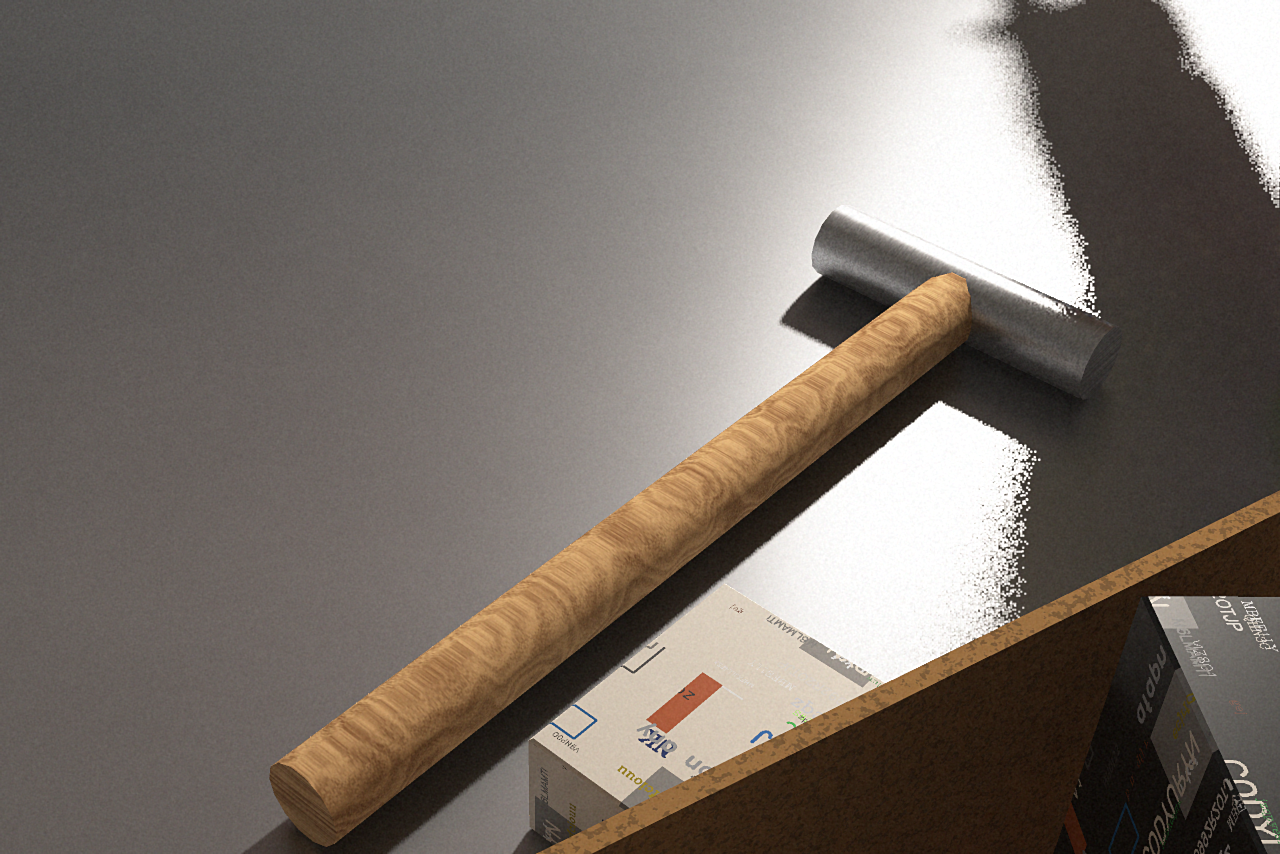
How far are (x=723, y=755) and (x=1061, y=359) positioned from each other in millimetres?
223

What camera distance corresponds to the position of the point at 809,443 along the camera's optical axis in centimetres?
55.2

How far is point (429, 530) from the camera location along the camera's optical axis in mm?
542

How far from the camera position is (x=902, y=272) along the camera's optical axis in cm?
62.2

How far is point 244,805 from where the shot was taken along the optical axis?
459mm

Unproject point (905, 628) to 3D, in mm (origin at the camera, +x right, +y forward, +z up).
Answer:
(77, 516, -58)

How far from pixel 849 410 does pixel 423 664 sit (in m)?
0.17

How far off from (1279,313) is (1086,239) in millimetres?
76

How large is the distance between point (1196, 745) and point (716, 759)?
164mm

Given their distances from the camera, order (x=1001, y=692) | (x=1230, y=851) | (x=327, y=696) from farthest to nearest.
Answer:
1. (x=327, y=696)
2. (x=1001, y=692)
3. (x=1230, y=851)

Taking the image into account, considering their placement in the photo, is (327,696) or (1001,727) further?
(327,696)

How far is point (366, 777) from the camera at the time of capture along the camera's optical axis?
1.448 feet

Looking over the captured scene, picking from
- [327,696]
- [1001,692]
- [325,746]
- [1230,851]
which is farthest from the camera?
[327,696]

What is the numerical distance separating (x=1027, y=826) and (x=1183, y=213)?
1.213 feet

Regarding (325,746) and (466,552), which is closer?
(325,746)

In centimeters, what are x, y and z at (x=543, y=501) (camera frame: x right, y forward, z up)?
(-3.0, 55.4, -2.3)

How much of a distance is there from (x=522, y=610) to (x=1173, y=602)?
0.21 metres

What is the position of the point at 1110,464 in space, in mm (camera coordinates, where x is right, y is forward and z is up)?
(152, 577, -12)

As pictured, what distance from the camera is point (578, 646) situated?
49.3cm

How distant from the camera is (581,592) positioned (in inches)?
19.29

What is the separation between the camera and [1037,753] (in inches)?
14.87

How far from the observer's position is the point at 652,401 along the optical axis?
0.59 metres
